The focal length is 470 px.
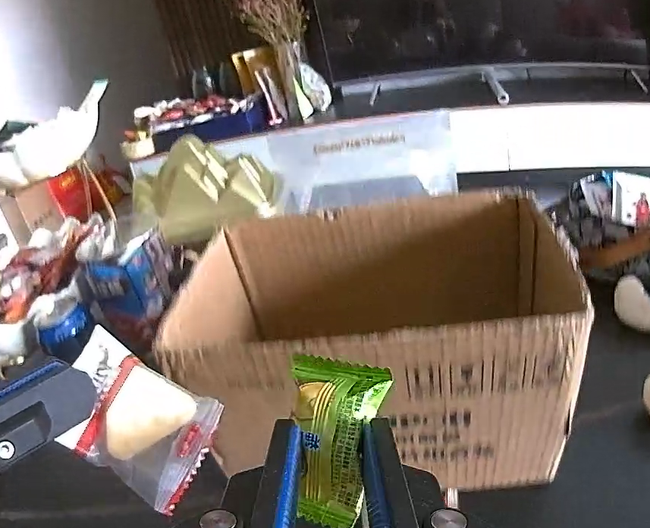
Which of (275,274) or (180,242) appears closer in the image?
(275,274)

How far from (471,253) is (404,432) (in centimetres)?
15.6

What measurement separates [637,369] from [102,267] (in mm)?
503

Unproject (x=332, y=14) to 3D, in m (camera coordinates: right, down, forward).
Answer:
(0.023, -0.876, 1.466)

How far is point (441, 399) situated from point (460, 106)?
124.1cm

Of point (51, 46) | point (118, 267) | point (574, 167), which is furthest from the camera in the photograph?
point (51, 46)

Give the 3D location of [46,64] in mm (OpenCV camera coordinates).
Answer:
(-1680, -1257, 2294)

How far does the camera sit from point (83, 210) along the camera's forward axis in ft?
7.97

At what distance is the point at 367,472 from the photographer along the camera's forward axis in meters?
0.10

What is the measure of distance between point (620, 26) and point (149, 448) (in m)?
1.81

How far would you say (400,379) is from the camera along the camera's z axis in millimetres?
226

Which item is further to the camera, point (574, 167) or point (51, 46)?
point (51, 46)

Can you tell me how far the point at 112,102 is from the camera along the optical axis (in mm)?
2903

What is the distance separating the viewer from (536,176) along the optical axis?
1337 mm

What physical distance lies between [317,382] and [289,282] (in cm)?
25.8

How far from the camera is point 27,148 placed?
0.46 metres

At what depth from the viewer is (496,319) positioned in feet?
1.22

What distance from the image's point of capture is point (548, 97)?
124.8cm

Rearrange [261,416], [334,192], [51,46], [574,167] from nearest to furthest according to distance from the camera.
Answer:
[261,416] < [334,192] < [574,167] < [51,46]

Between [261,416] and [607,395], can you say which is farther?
[607,395]

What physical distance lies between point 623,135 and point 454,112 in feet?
1.78

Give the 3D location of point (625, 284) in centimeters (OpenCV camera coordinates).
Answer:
(28.4, 1.4, 37.8)

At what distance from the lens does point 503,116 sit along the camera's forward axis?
125.7 centimetres
